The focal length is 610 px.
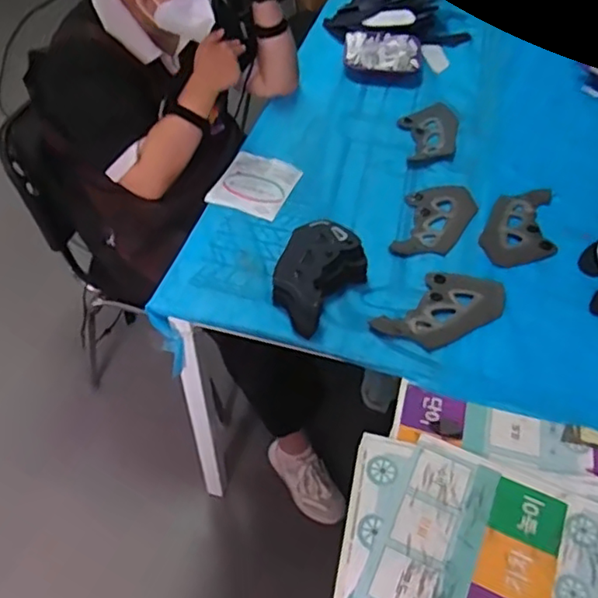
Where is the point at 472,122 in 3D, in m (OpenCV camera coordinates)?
(0.369, -0.376, 1.290)

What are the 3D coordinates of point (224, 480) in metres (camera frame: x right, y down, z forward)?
(-0.183, 0.448, 1.499)

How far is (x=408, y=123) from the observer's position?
129.5 centimetres

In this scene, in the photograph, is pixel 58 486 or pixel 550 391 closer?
pixel 550 391

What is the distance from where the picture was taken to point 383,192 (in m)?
1.14

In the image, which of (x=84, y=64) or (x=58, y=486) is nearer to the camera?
(x=84, y=64)

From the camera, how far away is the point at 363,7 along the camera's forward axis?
5.306 ft

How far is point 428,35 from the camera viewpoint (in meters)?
1.57

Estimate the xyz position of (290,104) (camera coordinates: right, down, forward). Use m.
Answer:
(-0.020, -0.429, 1.337)

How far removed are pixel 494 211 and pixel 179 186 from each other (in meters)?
0.62

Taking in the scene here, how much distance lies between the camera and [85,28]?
44.70 inches

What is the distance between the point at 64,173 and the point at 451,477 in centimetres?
98.7

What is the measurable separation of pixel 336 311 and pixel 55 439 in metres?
1.35

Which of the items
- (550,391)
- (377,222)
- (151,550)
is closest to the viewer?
(550,391)

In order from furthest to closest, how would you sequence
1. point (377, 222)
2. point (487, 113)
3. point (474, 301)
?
point (487, 113), point (377, 222), point (474, 301)

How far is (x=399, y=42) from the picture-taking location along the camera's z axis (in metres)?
1.46

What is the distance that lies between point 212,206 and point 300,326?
31.5 cm

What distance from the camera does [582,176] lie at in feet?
3.80

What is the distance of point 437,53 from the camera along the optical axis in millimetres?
1498

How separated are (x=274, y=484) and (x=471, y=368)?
2.440 ft

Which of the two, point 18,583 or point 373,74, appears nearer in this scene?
point 373,74

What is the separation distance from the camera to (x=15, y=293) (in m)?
1.80

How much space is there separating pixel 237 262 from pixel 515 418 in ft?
1.60
